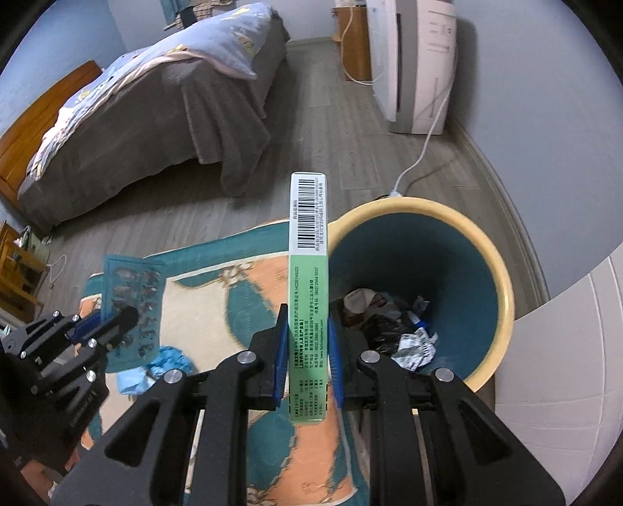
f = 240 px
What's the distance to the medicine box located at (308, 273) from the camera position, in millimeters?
Around 107 millimeters.

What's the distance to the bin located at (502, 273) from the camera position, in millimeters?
Around 224 millimeters.

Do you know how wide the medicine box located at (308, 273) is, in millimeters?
Around 18 millimeters.

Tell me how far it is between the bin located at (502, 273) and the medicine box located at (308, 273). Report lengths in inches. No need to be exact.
Around 11 inches.

